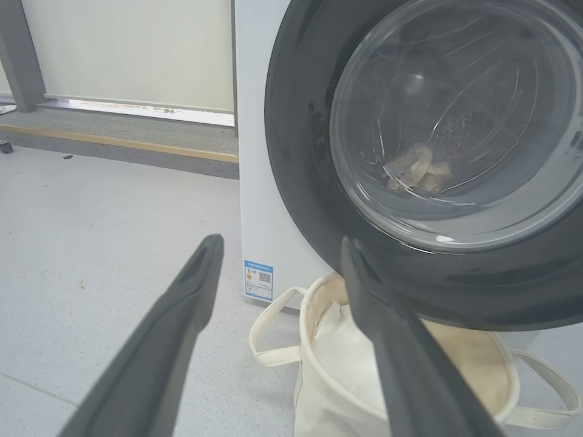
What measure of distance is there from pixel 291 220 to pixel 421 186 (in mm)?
250

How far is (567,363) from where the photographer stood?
0.649m

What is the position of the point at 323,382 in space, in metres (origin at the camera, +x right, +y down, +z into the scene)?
(0.043, 0.226, 0.416)

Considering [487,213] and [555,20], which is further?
[487,213]

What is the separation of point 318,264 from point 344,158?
9.27 inches

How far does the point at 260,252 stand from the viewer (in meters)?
0.672

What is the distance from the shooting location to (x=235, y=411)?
58.0cm

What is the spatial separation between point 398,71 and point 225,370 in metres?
0.659

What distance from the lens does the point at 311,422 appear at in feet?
1.552

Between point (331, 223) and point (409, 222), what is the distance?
0.138m

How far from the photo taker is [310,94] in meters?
0.444

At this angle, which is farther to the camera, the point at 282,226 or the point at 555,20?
the point at 282,226

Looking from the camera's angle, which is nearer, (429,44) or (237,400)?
(429,44)

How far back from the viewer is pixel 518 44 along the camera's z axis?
0.376m

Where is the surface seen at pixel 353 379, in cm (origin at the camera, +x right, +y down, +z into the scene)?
(10.6, 28.0, 52.6)

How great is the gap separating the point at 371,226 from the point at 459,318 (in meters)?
0.193

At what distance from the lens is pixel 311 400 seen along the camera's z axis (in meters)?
0.454

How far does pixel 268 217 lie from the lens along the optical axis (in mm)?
609

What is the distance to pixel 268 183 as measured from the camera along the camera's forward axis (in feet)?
1.862

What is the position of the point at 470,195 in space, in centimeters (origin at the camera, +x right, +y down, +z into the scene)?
(30.3, -3.8, 50.8)

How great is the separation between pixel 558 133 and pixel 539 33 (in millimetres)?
139
